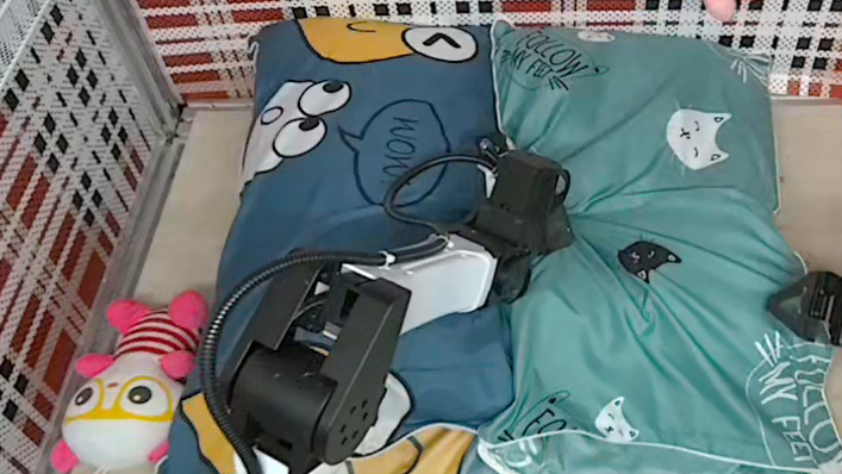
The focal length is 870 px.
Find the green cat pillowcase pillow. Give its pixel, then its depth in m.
(656, 359), 0.908 m
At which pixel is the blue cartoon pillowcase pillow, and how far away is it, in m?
(360, 135), 0.996 m
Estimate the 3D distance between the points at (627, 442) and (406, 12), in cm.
63.8
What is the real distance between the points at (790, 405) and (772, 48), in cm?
54.6
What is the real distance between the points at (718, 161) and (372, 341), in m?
0.60
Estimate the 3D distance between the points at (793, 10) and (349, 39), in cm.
59.5
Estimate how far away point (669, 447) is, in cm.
91.3
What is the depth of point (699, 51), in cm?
121.5
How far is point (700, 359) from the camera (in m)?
0.90
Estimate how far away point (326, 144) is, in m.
0.99
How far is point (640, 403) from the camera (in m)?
0.90
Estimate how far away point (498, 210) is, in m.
0.84
